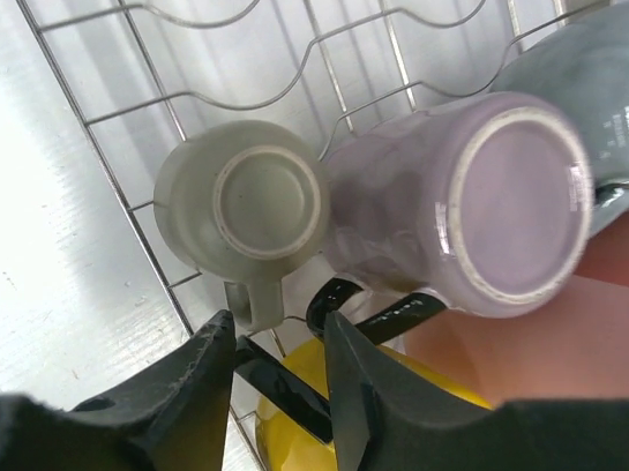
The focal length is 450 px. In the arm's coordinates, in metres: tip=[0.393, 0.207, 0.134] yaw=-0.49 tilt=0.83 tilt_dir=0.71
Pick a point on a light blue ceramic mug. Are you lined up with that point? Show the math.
Light blue ceramic mug: at (591, 69)
Where the gripper would land if lowered vertically: (259, 307)
Gap right in the image ≈ 0.140 m
Gap up in the image ≈ 0.096 m
Image right, in the arm's axes = (cos(yaw), sin(yaw)) = (cos(-0.49), sin(-0.49)) = (0.882, -0.471)
Image up, in the arm's axes = (-sin(yaw), cos(yaw)) = (0.471, 0.882)
Move = gap right * image right + gap up * image up = 0.140 * (0.882, -0.471) + 0.096 * (0.471, 0.882) = (0.169, 0.019) m
Goal = tip + move = (0.393, 0.207) + (0.169, 0.019) = (0.562, 0.226) m
Distance to move = sqrt(0.169^2 + 0.019^2) = 0.170 m
Lined up (within 0.02 m)? 0.170 >= 0.02, so no
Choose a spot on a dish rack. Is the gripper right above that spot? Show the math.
Dish rack: at (133, 14)
Where the gripper would land if lowered vertically: (259, 307)
Gap right in the image ≈ -0.035 m
Gap up in the image ≈ 0.134 m
Image right, in the arm's axes = (cos(yaw), sin(yaw)) = (cos(-0.49), sin(-0.49)) = (0.882, -0.471)
Image up, in the arm's axes = (-sin(yaw), cos(yaw)) = (0.471, 0.882)
Move = gap right * image right + gap up * image up = -0.035 * (0.882, -0.471) + 0.134 * (0.471, 0.882) = (0.032, 0.135) m
Goal = tip + move = (0.393, 0.207) + (0.032, 0.135) = (0.425, 0.342) m
Distance to move = sqrt(0.032^2 + 0.135^2) = 0.139 m
Lined up (within 0.02 m)? 0.139 >= 0.02, so no
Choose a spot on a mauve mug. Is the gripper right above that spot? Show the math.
Mauve mug: at (463, 199)
Where the gripper would land if lowered vertically: (259, 307)
Gap right in the image ≈ 0.058 m
Gap up in the image ≈ 0.040 m
Image right, in the arm's axes = (cos(yaw), sin(yaw)) = (cos(-0.49), sin(-0.49)) = (0.882, -0.471)
Image up, in the arm's axes = (-sin(yaw), cos(yaw)) = (0.471, 0.882)
Move = gap right * image right + gap up * image up = 0.058 * (0.882, -0.471) + 0.040 * (0.471, 0.882) = (0.070, 0.008) m
Goal = tip + move = (0.393, 0.207) + (0.070, 0.008) = (0.463, 0.215) m
Distance to move = sqrt(0.070^2 + 0.008^2) = 0.070 m
Lined up (within 0.02 m)? 0.070 >= 0.02, so no
